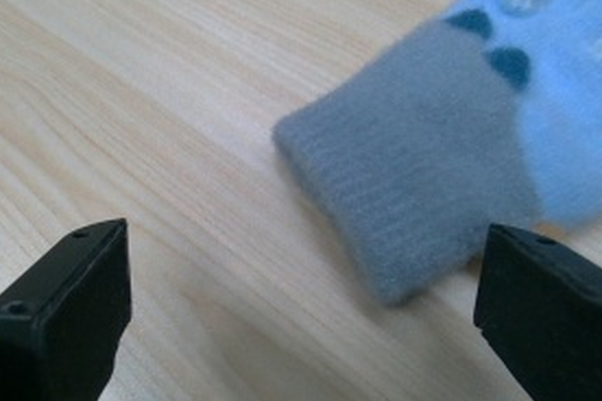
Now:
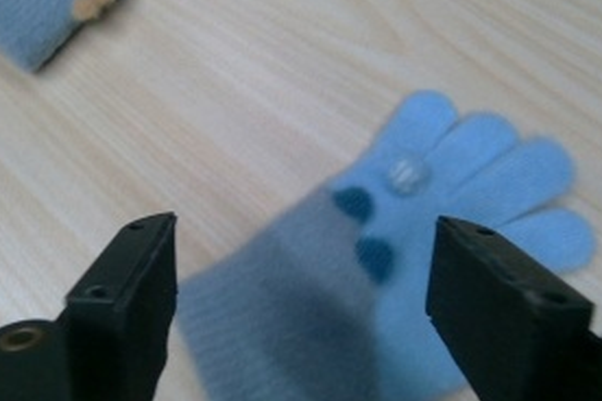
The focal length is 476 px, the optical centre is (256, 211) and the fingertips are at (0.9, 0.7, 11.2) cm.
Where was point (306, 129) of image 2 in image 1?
out of view
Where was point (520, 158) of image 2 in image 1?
out of view
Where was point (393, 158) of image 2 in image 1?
out of view
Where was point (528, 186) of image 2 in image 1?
out of view
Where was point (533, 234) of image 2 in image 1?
out of view
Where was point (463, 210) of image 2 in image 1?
[595, 20]
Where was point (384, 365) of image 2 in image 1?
[539, 173]
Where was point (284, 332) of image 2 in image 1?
[419, 142]
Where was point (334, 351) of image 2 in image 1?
[481, 159]
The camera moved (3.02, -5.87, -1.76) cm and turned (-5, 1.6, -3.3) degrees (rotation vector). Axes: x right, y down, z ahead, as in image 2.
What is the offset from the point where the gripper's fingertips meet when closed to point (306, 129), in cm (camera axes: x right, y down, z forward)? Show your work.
In image 1: out of view, so can't triangulate
Estimated depth ≈ 17.1 cm
Right of the camera = (x − centre x) × depth ÷ focal length = (306 − 256) × 17.1 ÷ 476 = 1.8 cm
Down from the camera = (y − centre y) × depth ÷ focal length = (129 − 211) × 17.1 ÷ 476 = -2.9 cm
From the fingertips = (right, down, depth) − fingertips = (1.8, -2.9, 17.1) − (0.9, 0.7, 11.2) = (0.9, -3.6, 5.9) cm
Would the fingertips close on that exact spot? no
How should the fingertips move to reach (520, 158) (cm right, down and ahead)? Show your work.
In image 1: out of view, so can't triangulate
Estimated depth ≈ 15.2 cm
Right of the camera = (x − centre x) × depth ÷ focal length = (520 − 256) × 15.2 ÷ 476 = 8.4 cm
Down from the camera = (y − centre y) × depth ÷ focal length = (158 − 211) × 15.2 ÷ 476 = -1.7 cm
From the fingertips = (right, down, depth) − fingertips = (8.4, -1.7, 15.2) − (0.9, 0.7, 11.2) = (7.5, -2.4, 4.0) cm
Would the fingertips close on that exact spot? no
